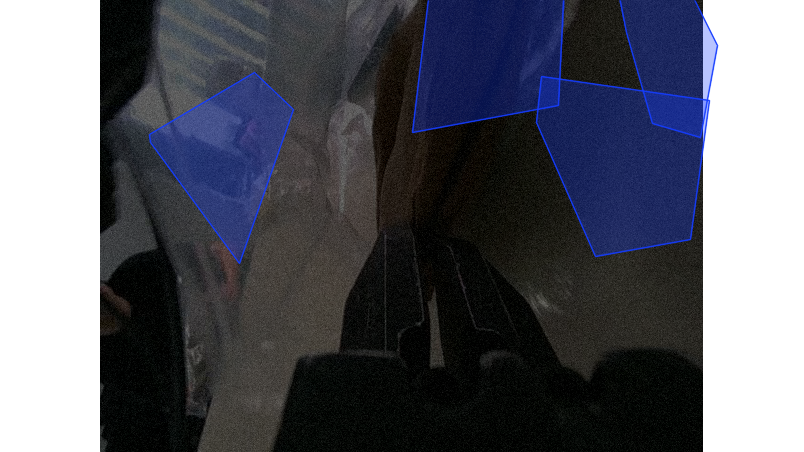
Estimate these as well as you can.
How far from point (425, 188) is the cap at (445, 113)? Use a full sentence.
A straight line from the cap at (445, 113) to point (425, 188) would be 1.7 centimetres long.
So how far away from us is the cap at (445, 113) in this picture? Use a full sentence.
The camera is separated from the cap at (445, 113) by 8.0 centimetres.
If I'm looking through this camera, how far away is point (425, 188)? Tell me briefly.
The image puts point (425, 188) at a depth of 8.7 centimetres.
